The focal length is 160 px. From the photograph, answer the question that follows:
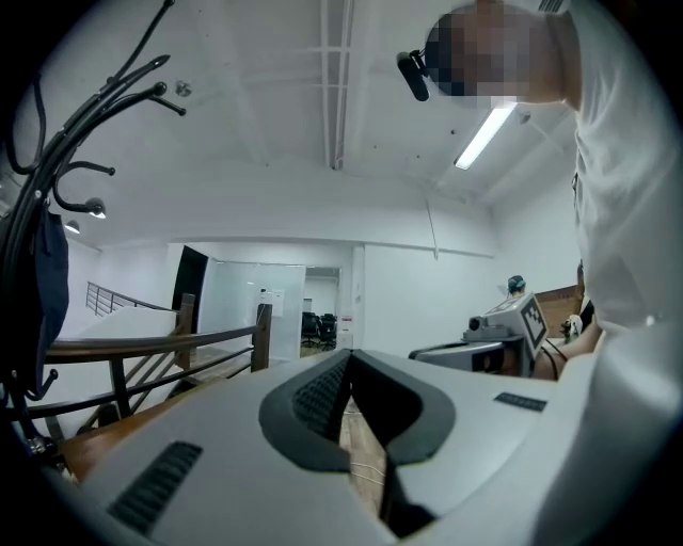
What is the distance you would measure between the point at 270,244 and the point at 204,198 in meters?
1.939

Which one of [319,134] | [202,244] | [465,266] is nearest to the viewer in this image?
[319,134]

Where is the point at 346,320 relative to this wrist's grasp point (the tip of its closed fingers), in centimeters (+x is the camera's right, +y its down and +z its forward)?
(3.8, 93.1, 313.2)

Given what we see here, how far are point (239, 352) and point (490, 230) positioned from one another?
406.0 cm

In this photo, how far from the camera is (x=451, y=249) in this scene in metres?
2.149

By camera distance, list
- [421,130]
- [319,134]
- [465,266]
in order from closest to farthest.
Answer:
[421,130] → [319,134] → [465,266]

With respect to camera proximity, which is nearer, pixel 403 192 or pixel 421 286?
pixel 421 286

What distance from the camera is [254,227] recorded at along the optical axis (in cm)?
205.7

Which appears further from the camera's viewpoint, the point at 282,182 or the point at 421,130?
the point at 282,182

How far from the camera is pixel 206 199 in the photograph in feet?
6.906

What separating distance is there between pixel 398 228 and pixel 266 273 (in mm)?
3252

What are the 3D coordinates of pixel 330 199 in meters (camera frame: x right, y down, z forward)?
(-0.196, -1.041, 2.192)

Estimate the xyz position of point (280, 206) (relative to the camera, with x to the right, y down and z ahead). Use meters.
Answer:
(-0.916, -0.953, 2.140)

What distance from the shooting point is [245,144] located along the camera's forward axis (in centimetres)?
189.5

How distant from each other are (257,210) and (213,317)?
3200mm

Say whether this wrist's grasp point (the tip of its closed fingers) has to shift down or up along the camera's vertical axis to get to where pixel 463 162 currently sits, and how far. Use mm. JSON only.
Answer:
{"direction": "up", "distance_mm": 1322}

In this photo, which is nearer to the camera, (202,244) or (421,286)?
(421,286)

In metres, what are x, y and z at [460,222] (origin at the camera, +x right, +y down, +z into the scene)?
(1.907, -0.827, 2.261)

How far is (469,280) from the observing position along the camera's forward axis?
2114 mm

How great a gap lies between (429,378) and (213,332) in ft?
4.532

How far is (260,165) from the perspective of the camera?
2289 millimetres

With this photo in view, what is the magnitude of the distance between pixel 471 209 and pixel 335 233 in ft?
8.058

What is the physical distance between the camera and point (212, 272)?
360.5cm

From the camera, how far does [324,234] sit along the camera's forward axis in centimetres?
207.4

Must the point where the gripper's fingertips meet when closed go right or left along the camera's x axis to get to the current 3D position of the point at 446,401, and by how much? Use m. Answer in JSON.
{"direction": "right", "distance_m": 0.032}

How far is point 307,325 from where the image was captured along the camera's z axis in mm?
5286

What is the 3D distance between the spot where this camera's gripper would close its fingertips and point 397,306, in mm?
2030
